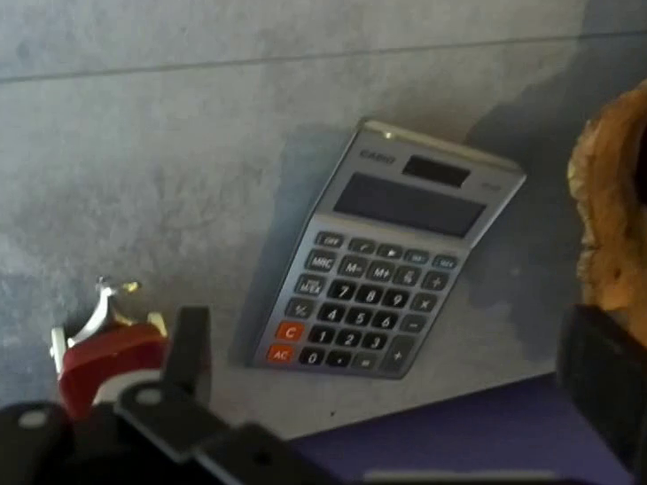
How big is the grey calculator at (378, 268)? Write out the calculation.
Physical span ≈ 13.7 cm
Edge pixels: (322, 372), (447, 142)
Span in pixels = sqrt((447 - 322)^2 + (372 - 142)^2) = 262 px
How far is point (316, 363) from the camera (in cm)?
34.2
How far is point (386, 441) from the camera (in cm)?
39.9
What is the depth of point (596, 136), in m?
0.291
